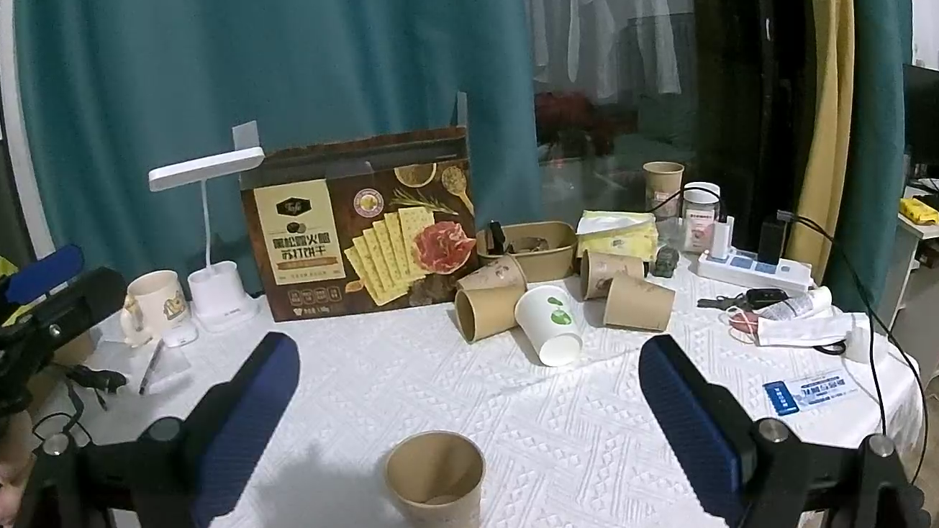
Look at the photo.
The white cup at <545, 312>: how wide? (in centimeters) Answer in a sentence. The real-world width of the white cup at <545, 312> is close to 6.0 centimetres.
Tell me the distance from the camera to the brown paper cup at <433, 474>. (in centimeters) Answer in a sentence. The photo places the brown paper cup at <433, 474> at a depth of 31.4 centimetres.
Estimate how far the brown paper cup at <433, 474> lies from the white cup at <545, 312> in the physical scene. (in centimeters) Answer in a sentence. In the real scene, the white cup at <545, 312> and the brown paper cup at <433, 474> are separated by 23.9 centimetres, point to point.
How far into the scene is the white cup at <545, 312>, counting from the camera? (in centimeters) Answer in a sentence. From the lens, the white cup at <545, 312> is about 49.7 centimetres away.
